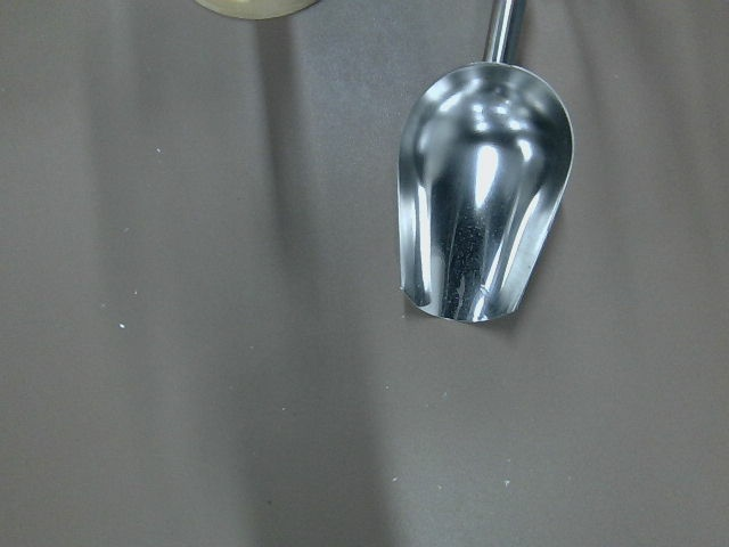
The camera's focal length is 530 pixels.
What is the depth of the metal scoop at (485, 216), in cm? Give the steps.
Physical size ≈ 15.4 cm
Edge pixels: (485, 54), (485, 319)
Size in the image = 319 - 54 = 265 px
Depth = focal length · physical size / size in the image = 530 · 15.4 / 265 = 30.8 cm
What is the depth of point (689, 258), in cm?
32.0
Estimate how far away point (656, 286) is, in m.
0.320
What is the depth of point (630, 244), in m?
0.323
